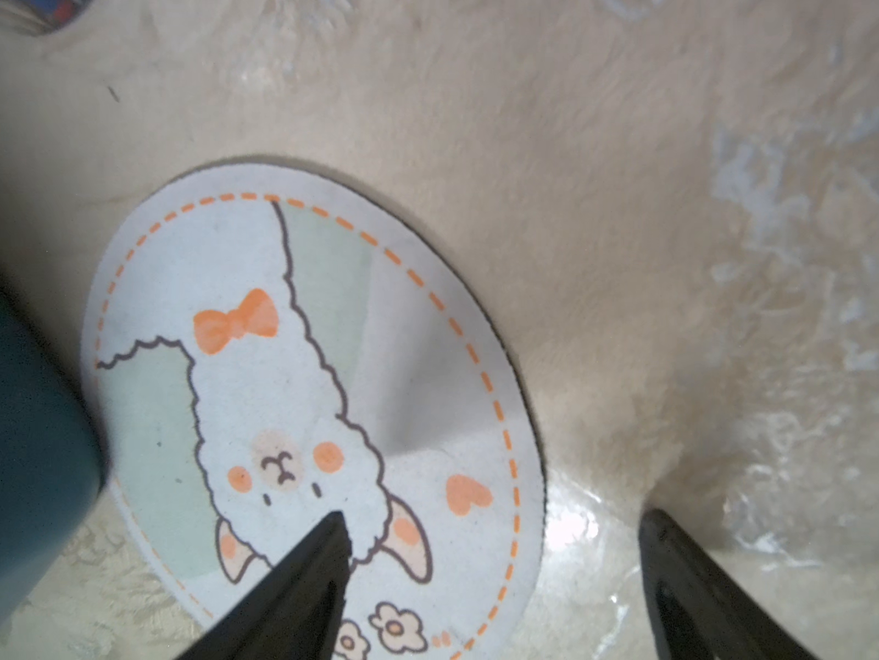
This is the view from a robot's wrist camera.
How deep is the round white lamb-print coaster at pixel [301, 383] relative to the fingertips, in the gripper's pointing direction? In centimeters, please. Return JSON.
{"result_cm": 2.5}
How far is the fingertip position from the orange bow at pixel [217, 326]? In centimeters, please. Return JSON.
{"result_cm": 9.8}
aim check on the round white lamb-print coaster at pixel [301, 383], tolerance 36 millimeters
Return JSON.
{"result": false}
